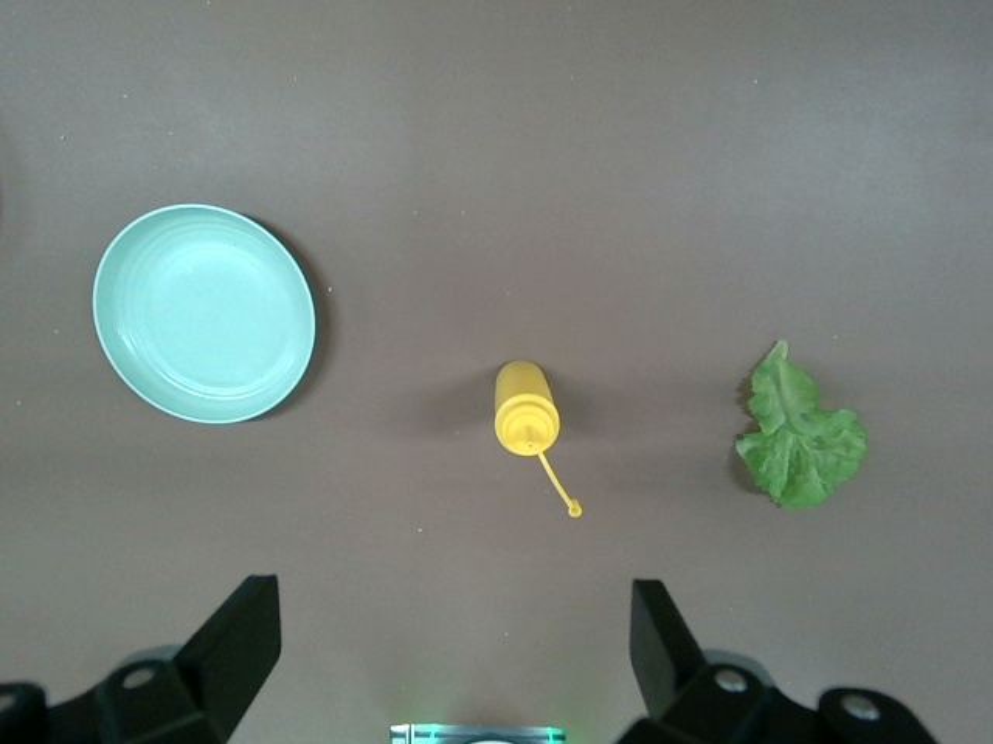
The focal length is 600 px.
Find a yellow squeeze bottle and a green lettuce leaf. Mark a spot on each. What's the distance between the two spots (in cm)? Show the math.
Yellow squeeze bottle: at (525, 406), depth: about 43.5 cm
Green lettuce leaf: at (799, 434), depth: about 57.4 cm
Offset in the image plane: about 27.2 cm
Depth offset = 57.4 - 43.5 = 13.9 cm
Total distance = sqrt(offset in the image plane^2 + depth offset^2) = sqrt(27.2^2 + 13.9^2) = 30.5 cm
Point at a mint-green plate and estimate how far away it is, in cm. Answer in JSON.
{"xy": [204, 313], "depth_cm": 55.5}
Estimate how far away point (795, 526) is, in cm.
61.4
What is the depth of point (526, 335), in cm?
56.6
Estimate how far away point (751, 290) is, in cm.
55.8
